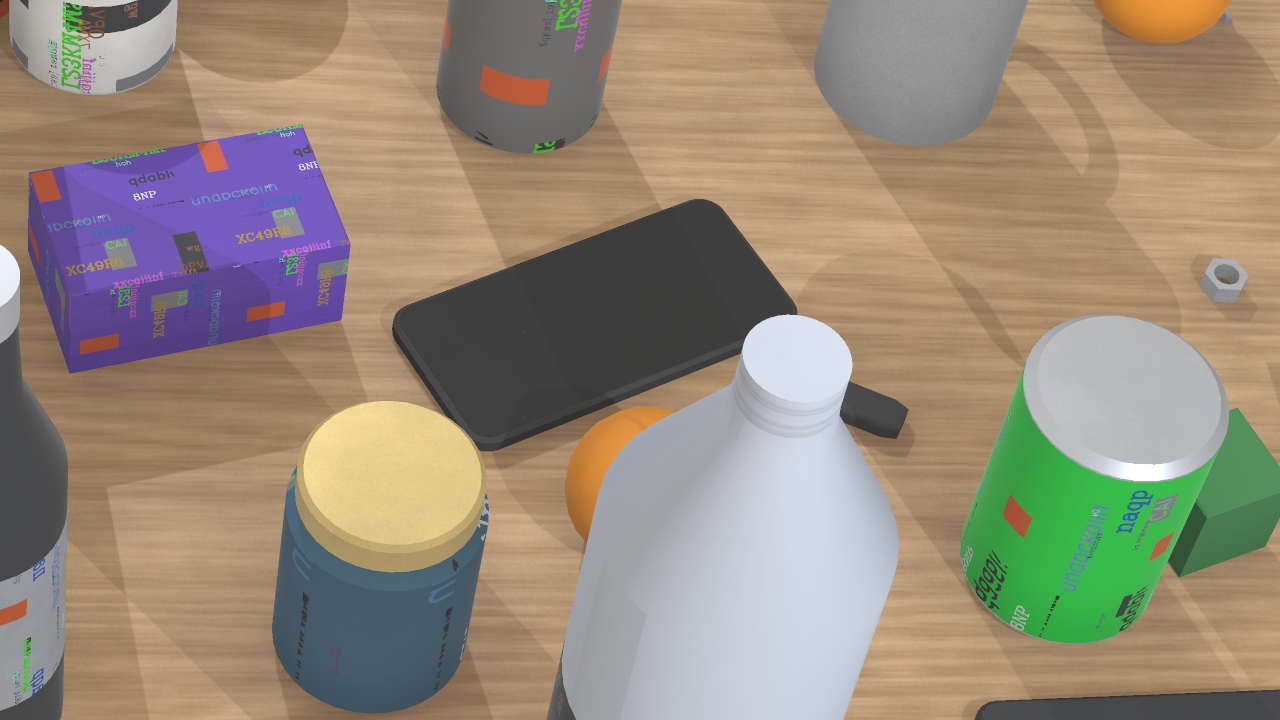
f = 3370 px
which farther the can at pixel (1092,477) or the nut at pixel (1227,273): the nut
the bottle at pixel (735,552) depth value: 92 centimeters
direct distance the phone at pixel (589,323)–pixel (1059,435): 21 centimeters
distance camera to the phone at pixel (589,323): 129 centimeters
pixel (366,489) depth (from camera): 111 centimeters
3D dist the can at pixel (1092,477) to the bottle at pixel (735,552): 27 centimeters
distance camera to pixel (1111,670): 124 centimeters
